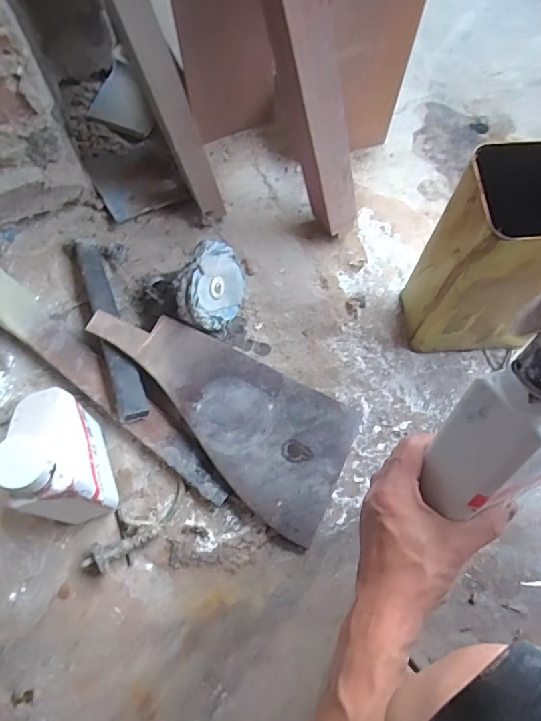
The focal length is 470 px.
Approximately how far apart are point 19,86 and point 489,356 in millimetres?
643

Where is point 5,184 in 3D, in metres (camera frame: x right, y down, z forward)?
(-0.332, -0.219, 0.598)

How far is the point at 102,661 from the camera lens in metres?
0.484

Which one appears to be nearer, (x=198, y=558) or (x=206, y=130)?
(x=198, y=558)

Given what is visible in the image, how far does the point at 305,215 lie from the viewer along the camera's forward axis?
0.722 metres

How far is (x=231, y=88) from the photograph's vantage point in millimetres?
786

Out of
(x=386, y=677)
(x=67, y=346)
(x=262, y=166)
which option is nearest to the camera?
(x=386, y=677)

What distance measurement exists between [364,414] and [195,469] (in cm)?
22.3

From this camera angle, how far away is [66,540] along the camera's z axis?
1.719 feet

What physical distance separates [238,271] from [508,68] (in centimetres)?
58.8

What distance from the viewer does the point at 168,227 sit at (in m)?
0.695

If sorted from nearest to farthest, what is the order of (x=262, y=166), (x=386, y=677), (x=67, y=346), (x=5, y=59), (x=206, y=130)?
(x=386, y=677) → (x=5, y=59) → (x=67, y=346) → (x=262, y=166) → (x=206, y=130)

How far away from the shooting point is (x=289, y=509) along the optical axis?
0.541 metres

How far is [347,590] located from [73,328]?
462 mm

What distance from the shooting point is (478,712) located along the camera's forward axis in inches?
5.99

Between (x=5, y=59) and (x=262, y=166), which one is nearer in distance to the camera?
(x=5, y=59)

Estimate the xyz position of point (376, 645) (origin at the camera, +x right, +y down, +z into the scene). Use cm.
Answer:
(6.8, 18.3, 29.9)

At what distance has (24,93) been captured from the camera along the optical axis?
1.681 ft

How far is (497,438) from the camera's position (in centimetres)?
30.4

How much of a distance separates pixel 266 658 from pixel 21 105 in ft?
2.142

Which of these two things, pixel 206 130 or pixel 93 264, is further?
pixel 206 130

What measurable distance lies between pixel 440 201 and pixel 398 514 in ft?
1.803

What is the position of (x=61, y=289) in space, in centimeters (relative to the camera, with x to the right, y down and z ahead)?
(-28.3, -9.6, 64.1)
